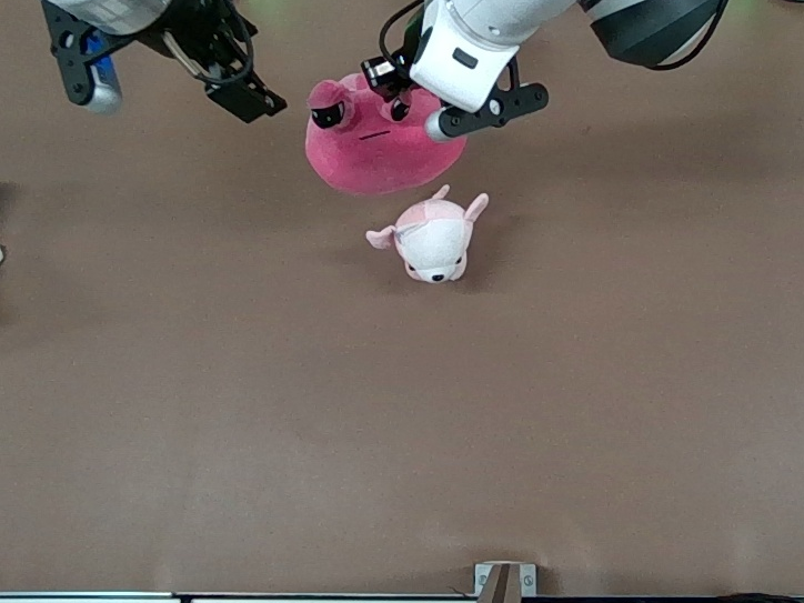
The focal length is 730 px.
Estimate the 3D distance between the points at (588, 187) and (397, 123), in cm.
44.5
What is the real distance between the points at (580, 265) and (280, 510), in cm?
54.6
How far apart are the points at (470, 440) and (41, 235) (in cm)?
74.3
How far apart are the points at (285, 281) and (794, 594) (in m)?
0.83
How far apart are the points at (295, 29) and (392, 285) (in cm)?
50.4
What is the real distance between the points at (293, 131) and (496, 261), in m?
0.41
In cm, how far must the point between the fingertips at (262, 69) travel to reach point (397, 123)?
15.0
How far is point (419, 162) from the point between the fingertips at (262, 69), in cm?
20.8
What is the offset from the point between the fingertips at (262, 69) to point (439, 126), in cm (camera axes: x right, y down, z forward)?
18.2, 6.9, -10.0
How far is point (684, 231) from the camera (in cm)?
113.1
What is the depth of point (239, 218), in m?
1.16
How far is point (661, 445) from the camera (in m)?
1.02
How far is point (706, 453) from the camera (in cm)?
101.4
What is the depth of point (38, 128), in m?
1.22
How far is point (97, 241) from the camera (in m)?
1.15
